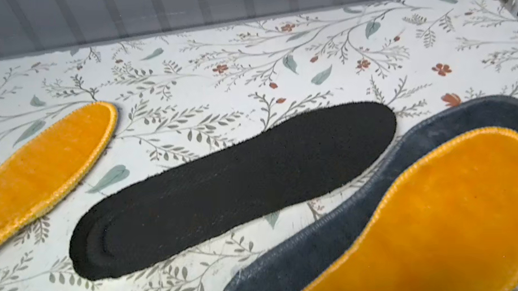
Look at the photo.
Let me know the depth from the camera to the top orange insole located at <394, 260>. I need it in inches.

8.1 in.

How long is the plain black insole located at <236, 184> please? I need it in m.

0.235 m or so.

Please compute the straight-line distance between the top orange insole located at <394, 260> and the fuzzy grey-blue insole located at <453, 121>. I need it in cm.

Around 12.4 cm, point to point.

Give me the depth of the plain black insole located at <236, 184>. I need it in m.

About 0.266 m from the camera.

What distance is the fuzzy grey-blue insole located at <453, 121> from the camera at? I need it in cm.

28.8 cm.

